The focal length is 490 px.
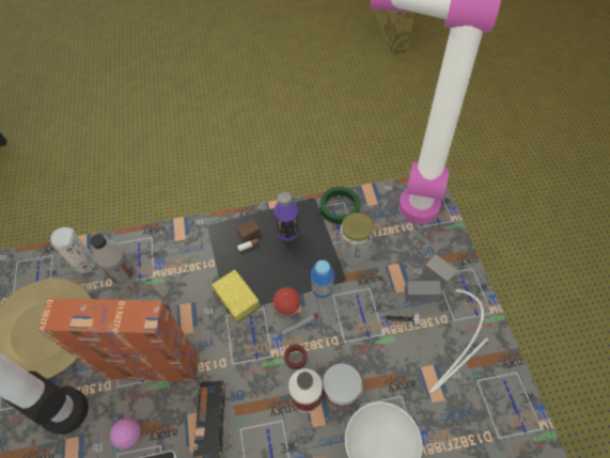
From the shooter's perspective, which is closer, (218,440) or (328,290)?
(218,440)

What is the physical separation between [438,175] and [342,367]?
0.47m

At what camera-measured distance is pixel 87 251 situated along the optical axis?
1.12 meters

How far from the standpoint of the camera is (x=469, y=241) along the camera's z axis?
1.18 metres

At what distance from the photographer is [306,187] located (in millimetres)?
2443

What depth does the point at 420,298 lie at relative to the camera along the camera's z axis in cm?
108.8

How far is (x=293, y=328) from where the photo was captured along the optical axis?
1.07 metres

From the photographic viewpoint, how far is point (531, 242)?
7.368 feet

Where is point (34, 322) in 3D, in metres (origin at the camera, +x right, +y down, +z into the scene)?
(-0.613, 0.213, 1.094)

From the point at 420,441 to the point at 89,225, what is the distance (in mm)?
1958

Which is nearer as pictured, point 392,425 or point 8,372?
point 8,372

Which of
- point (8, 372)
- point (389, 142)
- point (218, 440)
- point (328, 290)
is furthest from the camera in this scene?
point (389, 142)

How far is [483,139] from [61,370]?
225.5cm

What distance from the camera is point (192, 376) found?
995 mm

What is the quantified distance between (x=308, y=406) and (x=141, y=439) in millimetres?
343

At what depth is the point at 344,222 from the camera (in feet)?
3.52

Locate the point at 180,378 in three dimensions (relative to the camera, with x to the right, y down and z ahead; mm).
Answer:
(-258, 308, 1000)
